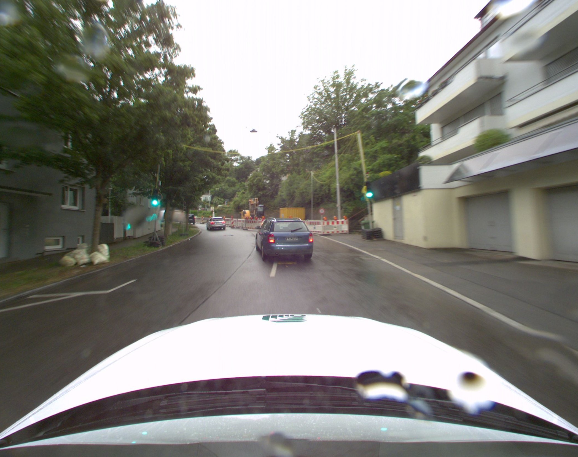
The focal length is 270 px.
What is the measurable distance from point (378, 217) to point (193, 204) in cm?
1814

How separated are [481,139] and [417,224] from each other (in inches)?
152

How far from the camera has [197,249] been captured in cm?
1336

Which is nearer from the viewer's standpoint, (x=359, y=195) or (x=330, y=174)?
(x=359, y=195)

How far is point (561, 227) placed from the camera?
745 cm

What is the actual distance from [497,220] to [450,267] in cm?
393

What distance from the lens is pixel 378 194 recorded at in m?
14.8

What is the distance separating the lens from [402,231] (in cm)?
1283

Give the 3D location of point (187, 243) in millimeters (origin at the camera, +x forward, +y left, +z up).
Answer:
(16452, 6315, -882)

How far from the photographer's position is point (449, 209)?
11036 millimetres

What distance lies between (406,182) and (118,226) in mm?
17326

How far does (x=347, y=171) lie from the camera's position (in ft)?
76.5

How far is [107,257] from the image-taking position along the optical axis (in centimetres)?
996

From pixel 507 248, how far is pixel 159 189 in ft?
57.4

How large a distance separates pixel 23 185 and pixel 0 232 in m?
1.92

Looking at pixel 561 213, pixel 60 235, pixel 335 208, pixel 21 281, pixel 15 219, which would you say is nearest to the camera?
pixel 21 281

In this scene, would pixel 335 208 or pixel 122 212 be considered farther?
pixel 335 208

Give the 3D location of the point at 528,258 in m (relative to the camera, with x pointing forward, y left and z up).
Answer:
(7.85, -6.75, -0.81)

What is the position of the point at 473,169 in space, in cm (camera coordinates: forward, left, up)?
(899, -609, 194)

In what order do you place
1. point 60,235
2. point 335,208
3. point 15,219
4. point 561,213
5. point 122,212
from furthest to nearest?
point 335,208 > point 122,212 > point 60,235 > point 15,219 > point 561,213

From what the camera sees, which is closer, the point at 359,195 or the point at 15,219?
the point at 15,219

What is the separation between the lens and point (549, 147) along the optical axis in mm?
6531

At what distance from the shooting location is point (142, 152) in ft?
32.9
